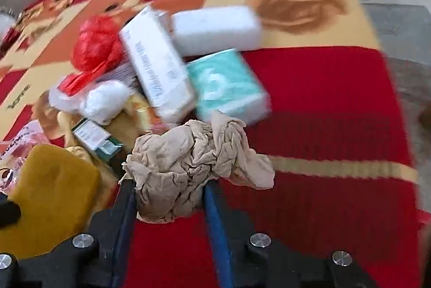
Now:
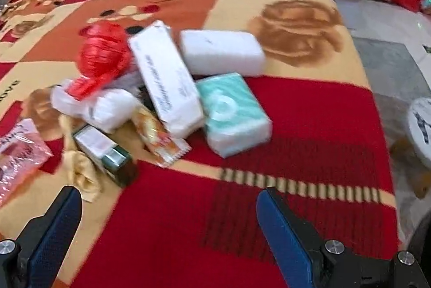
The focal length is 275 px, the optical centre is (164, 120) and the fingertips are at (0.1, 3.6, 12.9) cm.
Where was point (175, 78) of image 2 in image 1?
[164, 62]
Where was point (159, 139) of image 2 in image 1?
[152, 125]
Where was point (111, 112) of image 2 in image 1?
[102, 103]
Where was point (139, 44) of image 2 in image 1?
[129, 33]
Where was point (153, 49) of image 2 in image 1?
[143, 36]
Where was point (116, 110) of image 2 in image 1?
[108, 101]
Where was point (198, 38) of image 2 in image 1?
[191, 19]
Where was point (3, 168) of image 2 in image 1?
[11, 170]
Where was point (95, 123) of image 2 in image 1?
[89, 116]
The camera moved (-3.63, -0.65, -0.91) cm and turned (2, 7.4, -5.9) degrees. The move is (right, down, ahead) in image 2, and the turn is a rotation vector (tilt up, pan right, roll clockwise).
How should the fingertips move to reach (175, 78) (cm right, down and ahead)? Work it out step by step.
Same point in image 1: (164, 62)
Lens distortion: small
Without the rotation = (164, 62) rotated by (-2, -7.4, 5.9) degrees = (134, 70)
Shift in x = 134 − 175 = -41 px
Pixels from centre = 134 − 164 = -30 px
Depth = (focal length × move right − pixels from centre × move ahead) / shift = (275 × (-3.63) − (-30) × (-0.91)) / (-41) = (-998.25 − 27.3) / (-41) = -1025.55 / (-41) = 25.0 cm
Right of the camera = (x − centre x) × depth / focal length = (175 − 164) × 25.0 / 275 = 1.0 cm
Down from the camera = (y − centre y) × depth / focal length = (78 − 120) × 25.0 / 275 = -3.8 cm
Offset = (right, down, depth) − fingertips = (1.0, -3.8, 25.0) − (0.1, 3.6, 12.9) = (0.9, -7.4, 12.1) cm
Between the fingers? no
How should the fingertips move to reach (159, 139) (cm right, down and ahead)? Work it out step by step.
Same point in image 1: (152, 125)
Lens distortion: small
Without the rotation = (152, 125) rotated by (-2, -7.4, 5.9) degrees = (115, 132)
Shift in x = 115 − 159 = -44 px
Pixels from centre = 115 − 164 = -49 px
Depth = (focal length × move right − pixels from centre × move ahead) / shift = (275 × (-3.63) − (-49) × (-0.91)) / (-44) = (-998.25 − 44.59) / (-44) = -1042.84 / (-44) = 23.7 cm
Right of the camera = (x − centre x) × depth / focal length = (159 − 164) × 23.7 / 275 = -0.4 cm
Down from the camera = (y − centre y) × depth / focal length = (139 − 120) × 23.7 / 275 = 1.6 cm
Offset = (right, down, depth) − fingertips = (-0.4, 1.6, 23.7) − (0.1, 3.6, 12.9) = (-0.5, -2.0, 10.8) cm
Between the fingers? no
